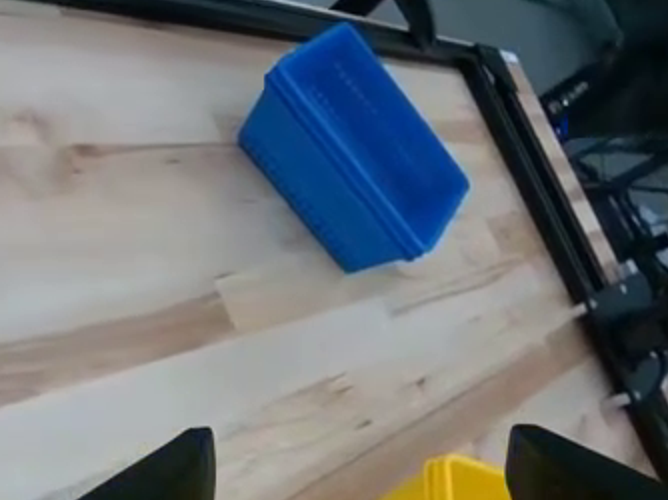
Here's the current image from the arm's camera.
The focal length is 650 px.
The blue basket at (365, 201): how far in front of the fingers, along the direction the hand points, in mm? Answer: 320 mm
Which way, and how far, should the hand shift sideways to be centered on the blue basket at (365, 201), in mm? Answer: right by 29 mm
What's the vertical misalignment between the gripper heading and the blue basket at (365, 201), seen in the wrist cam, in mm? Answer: up by 1 mm
